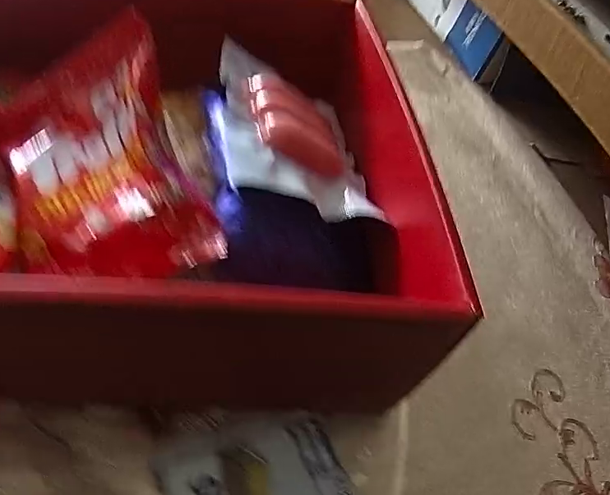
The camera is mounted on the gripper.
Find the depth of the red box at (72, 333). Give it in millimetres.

152 mm.

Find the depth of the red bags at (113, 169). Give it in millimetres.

194 mm.

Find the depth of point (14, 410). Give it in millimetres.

183 mm.

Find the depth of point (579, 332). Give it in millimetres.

275 mm.

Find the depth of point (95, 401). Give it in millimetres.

187 mm.

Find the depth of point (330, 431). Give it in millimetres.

211 mm.

